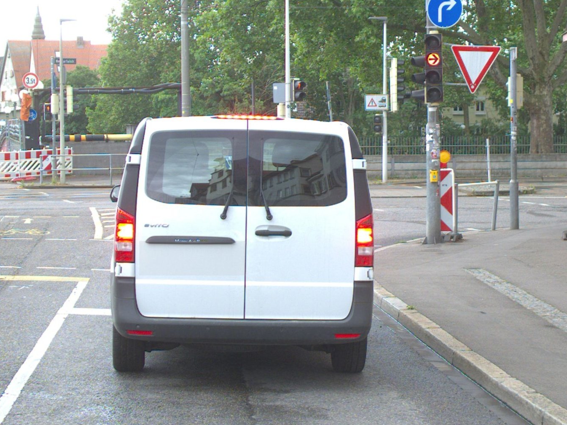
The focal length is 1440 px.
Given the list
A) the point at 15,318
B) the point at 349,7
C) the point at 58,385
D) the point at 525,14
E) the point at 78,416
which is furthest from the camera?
the point at 525,14

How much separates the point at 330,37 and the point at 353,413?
41.0 m

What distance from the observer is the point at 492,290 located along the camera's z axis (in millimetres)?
16453

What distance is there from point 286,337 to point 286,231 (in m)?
0.71

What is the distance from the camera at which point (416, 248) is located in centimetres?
2275

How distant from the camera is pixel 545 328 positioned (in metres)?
13.1

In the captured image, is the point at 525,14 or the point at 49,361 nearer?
the point at 49,361

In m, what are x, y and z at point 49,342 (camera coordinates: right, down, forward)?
(-2.00, 1.10, 12.29)

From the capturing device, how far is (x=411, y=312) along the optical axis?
46.2 ft

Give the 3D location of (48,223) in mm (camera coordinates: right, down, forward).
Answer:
(-4457, 196, 27387)

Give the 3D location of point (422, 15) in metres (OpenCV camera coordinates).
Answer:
(5.27, -7.43, 54.86)

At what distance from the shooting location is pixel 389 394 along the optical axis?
10.0 metres

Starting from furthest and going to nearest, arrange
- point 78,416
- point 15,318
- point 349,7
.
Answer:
point 349,7 → point 15,318 → point 78,416

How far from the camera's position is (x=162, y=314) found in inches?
382

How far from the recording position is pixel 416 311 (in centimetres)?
1404

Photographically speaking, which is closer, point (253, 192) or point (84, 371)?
point (253, 192)

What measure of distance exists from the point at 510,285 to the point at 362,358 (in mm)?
7193

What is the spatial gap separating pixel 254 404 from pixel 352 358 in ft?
3.39

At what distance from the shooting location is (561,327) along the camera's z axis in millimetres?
13237

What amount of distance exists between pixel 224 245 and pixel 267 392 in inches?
42.3

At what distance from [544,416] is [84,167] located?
148 ft

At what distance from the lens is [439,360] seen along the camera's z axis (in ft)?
38.2

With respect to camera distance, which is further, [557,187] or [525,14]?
[525,14]
